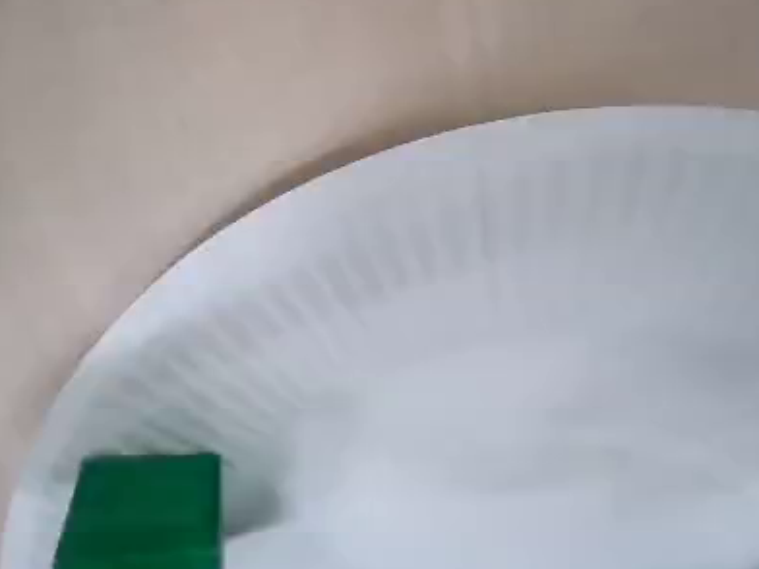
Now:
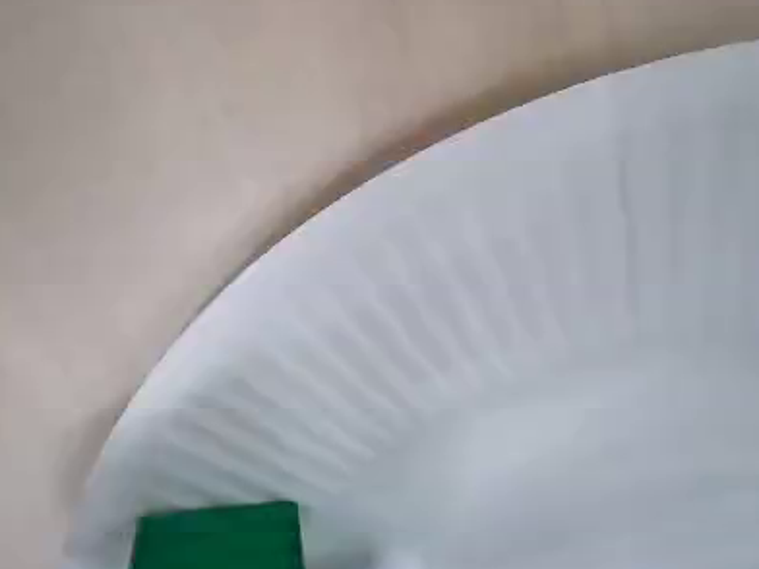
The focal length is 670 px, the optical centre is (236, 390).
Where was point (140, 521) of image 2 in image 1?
[84, 464]
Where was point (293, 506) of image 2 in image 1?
[216, 457]
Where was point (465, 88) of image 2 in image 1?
[368, 117]
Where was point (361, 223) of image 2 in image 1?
[277, 220]
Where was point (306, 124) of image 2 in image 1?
[241, 135]
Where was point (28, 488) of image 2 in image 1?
out of view
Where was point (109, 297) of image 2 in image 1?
[70, 267]
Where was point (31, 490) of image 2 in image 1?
out of view
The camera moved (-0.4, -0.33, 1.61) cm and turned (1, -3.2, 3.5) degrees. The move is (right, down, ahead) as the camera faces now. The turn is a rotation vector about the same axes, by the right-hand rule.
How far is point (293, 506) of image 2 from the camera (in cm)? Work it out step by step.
In image 1: (216, 457)
Lens distortion: small
Without the rotation = (216, 457) rotated by (-1, 3.2, -3.5) degrees = (258, 469)
Parallax in y = 469 - 506 = -37 px
Pixels from centre = 469 - 390 = 79 px
Depth = (focal length * move down - pixels from centre * move ahead) / parallax = (670 * (-0.33) - 79 * 1.61) / (-37) = (-221.1 - 127.19) / (-37) = -348.29 / (-37) = 9.4 cm
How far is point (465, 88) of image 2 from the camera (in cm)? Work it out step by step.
In image 1: (368, 117)
Lens distortion: small
Without the rotation = (368, 117) rotated by (-1, 3.2, -3.5) degrees = (389, 119)
Parallax in x = 389 - 465 = -76 px
Pixels from centre = 389 - 236 = 153 px
Depth = (focal length * move right - pixels from centre * move ahead) / parallax = (670 * (-0.4) - 153 * 1.61) / (-76) = (-268 - 246.33) / (-76) = -514.33 / (-76) = 6.8 cm
